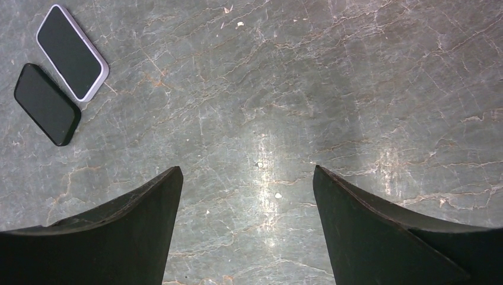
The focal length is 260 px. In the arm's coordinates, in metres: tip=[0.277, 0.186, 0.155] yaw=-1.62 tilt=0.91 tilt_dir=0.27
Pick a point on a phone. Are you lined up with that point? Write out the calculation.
Phone: at (79, 63)
Spot straight below the gripper: (298, 154)
Gap right in the picture ≈ -0.326 m
Gap up in the picture ≈ 0.132 m
Picture right, in the arm's axes = (cos(yaw), sin(yaw)) = (cos(-1.62), sin(-1.62)) = (-0.049, -0.999)
Picture up, in the arm's axes = (-sin(yaw), cos(yaw)) = (0.999, -0.049)
Move = gap right × picture right + gap up × picture up = -0.326 × (-0.049, -0.999) + 0.132 × (0.999, -0.049) = (0.148, 0.319) m
Goal = tip + move = (0.277, 0.186) + (0.148, 0.319) = (0.425, 0.505) m
Length of the move = √(0.148² + 0.319²) = 0.352 m
Lined up (within 0.02 m)? 0.352 ≥ 0.02, so no
